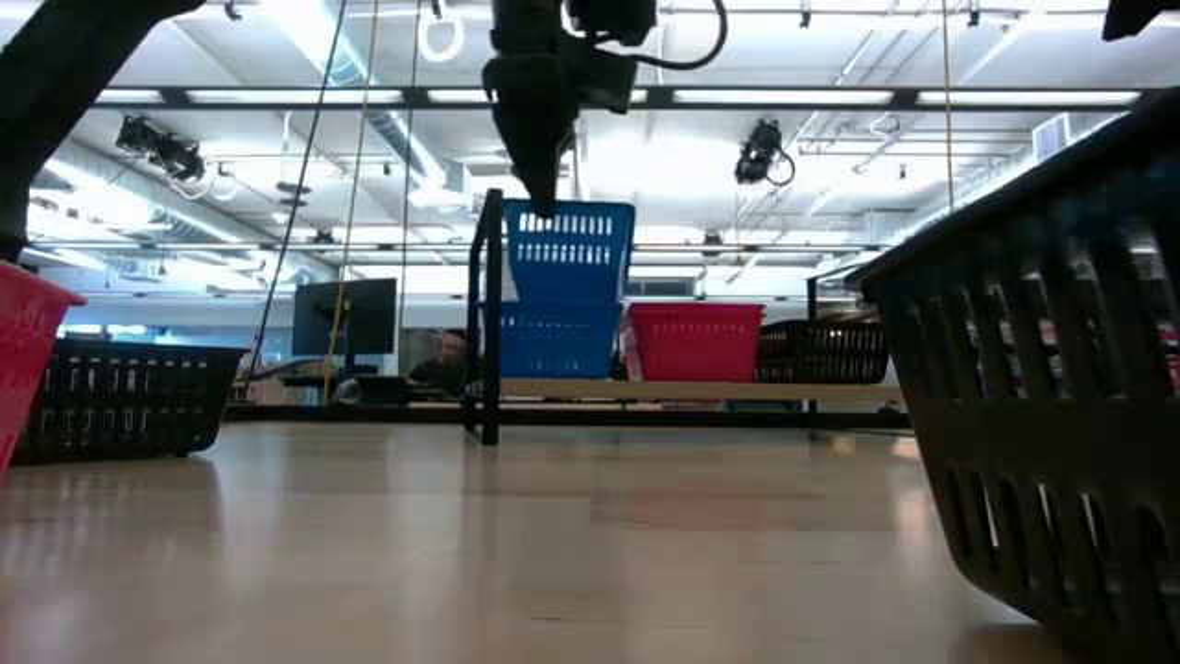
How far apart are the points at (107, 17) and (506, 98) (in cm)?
26.8
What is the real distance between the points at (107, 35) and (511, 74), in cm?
27.7
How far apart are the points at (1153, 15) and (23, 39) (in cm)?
64.0
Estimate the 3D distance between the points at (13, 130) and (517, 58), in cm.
32.3
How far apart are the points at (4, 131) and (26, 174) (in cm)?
3.8
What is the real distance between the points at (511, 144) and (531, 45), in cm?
7.6
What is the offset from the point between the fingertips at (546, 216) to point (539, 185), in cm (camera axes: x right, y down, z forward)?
-0.5, -2.3, -1.3
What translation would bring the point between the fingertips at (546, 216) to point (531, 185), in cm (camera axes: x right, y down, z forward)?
-1.1, -2.3, -1.3
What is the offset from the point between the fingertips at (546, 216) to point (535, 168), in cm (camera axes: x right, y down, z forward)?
-0.8, -3.5, -1.6
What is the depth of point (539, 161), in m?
0.480
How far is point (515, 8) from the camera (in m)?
0.464
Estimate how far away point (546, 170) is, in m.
0.480
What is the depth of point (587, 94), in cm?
49.5
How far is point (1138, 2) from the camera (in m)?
0.285
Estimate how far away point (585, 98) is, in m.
0.505
